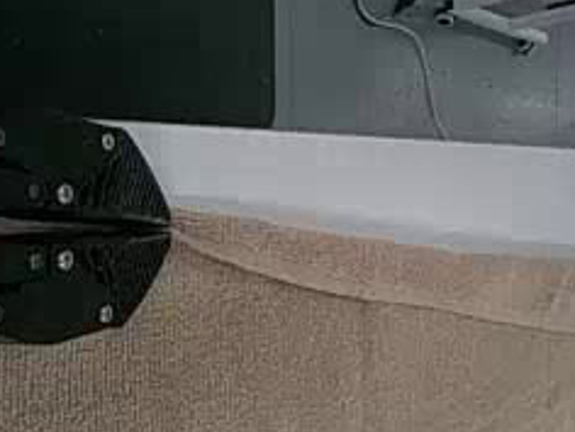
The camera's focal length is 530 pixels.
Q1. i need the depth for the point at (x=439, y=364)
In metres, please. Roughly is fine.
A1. Roughly 0.31 metres

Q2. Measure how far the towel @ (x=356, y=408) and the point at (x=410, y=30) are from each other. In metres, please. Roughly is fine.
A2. Roughly 1.36 metres

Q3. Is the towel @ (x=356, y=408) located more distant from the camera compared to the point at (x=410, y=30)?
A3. No

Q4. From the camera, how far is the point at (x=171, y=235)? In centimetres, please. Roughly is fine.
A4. Roughly 21 centimetres

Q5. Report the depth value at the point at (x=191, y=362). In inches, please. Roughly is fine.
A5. Roughly 9 inches

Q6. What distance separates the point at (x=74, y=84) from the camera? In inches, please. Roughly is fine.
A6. Roughly 24 inches

